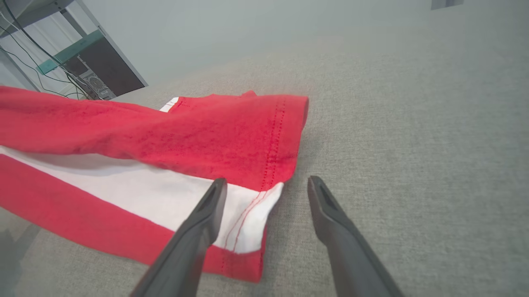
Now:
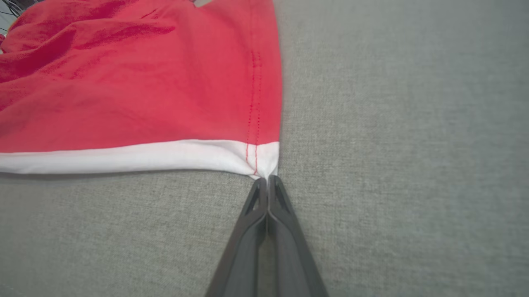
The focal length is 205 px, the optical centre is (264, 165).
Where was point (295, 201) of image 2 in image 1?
moved
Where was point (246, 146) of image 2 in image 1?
moved
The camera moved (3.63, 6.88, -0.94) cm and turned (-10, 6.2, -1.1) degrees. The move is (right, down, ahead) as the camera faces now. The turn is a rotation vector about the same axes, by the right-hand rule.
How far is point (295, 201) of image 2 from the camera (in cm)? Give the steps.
Match in image 1: it moved, so can't triangulate
Depth ≈ 8.9 cm
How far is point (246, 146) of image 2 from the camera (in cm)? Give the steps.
Match in image 1: it moved, so can't triangulate
Depth ≈ 10.2 cm
